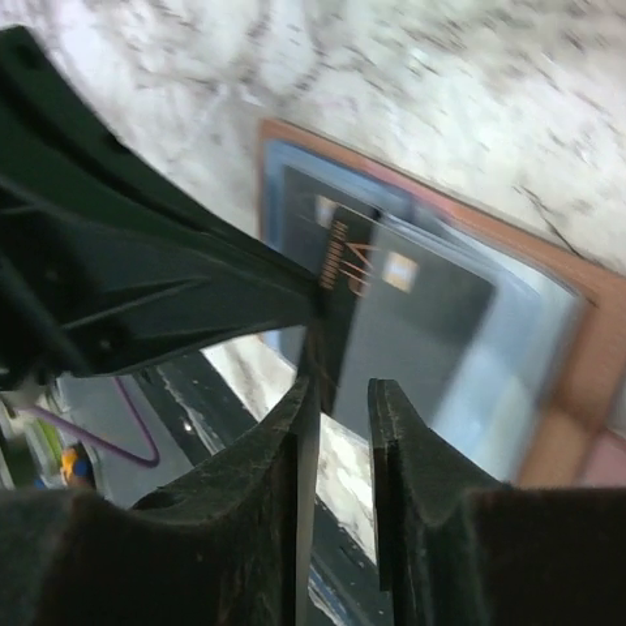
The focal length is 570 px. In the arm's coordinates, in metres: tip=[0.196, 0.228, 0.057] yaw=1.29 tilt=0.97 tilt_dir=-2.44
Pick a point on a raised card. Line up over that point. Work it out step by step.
Raised card: at (402, 326)
Where the gripper would land: (445, 345)
Error right in the image ≈ -0.015 m
Error up in the image ≈ 0.002 m
Image right, in the arm's axes = (cos(yaw), sin(yaw)) = (cos(1.29), sin(1.29)) = (0.277, 0.961)
Image up, in the arm's axes = (-sin(yaw), cos(yaw)) = (-0.961, 0.277)
Move = error right × image right + error up × image up = -0.015 × (0.277, 0.961) + 0.002 × (-0.961, 0.277) = (-0.006, -0.014) m
New position = tip + move = (0.196, 0.228) + (-0.006, -0.014) = (0.190, 0.214) m
Length of the move = √((-0.006)² + (-0.014)²) = 0.015 m
Lined up to begin with (within 0.02 m)? 0.015 < 0.02, so yes
